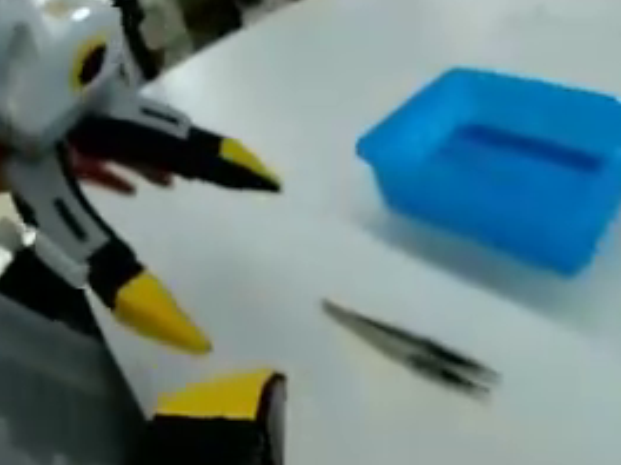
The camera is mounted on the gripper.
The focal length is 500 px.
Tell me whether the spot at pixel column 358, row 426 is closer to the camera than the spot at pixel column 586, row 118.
Yes
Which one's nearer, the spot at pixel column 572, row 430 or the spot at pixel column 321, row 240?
The spot at pixel column 572, row 430
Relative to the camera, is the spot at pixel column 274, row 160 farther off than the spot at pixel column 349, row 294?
Yes
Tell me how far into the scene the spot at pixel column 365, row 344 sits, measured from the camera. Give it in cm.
28.8 cm
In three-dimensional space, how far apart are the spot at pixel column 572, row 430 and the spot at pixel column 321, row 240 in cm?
21.7 cm
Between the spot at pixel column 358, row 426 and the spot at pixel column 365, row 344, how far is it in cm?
5.2 cm
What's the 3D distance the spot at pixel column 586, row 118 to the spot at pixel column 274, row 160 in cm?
28.0 cm
